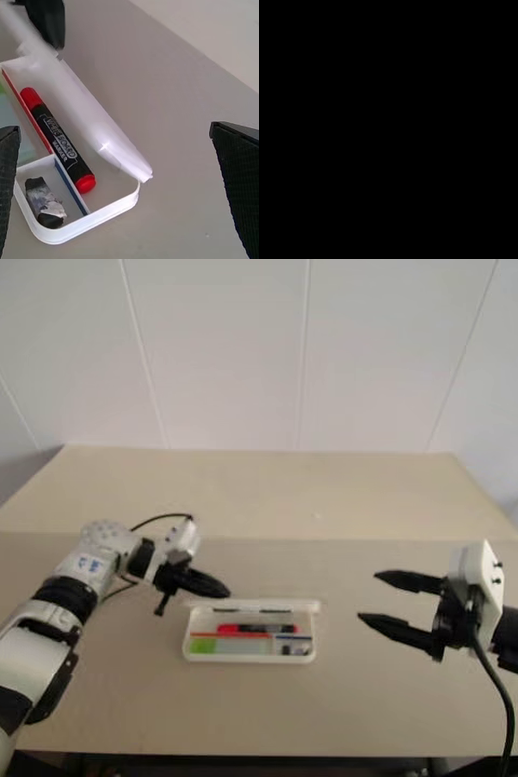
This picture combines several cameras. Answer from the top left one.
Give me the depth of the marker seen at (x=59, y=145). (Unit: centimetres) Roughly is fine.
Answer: 28 centimetres
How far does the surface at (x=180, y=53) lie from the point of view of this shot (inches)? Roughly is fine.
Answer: 17 inches
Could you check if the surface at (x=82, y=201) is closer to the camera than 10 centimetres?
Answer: no
